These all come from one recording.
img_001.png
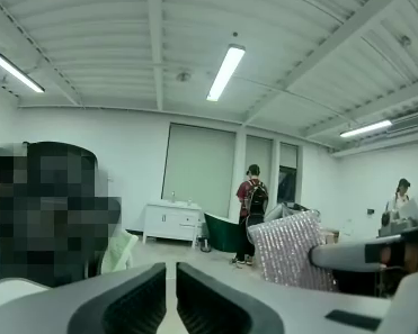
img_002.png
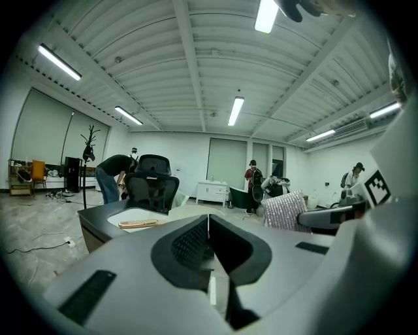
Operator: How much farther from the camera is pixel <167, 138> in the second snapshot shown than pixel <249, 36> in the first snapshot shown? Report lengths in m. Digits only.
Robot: 2.13
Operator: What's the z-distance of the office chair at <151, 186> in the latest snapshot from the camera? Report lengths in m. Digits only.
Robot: 0.83
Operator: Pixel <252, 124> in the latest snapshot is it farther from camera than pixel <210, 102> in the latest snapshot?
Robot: Yes.
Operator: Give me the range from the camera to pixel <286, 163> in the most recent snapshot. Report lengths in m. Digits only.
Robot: 3.70
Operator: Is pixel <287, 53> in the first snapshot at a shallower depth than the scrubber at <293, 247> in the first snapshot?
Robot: No.
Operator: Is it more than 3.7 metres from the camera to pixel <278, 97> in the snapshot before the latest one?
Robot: No.
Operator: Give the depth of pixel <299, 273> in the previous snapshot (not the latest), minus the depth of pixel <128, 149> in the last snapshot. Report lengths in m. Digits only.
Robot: -3.65
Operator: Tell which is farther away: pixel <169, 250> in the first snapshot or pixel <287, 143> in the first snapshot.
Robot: pixel <287, 143> in the first snapshot
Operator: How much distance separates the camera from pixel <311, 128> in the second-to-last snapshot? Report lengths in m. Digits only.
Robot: 4.08
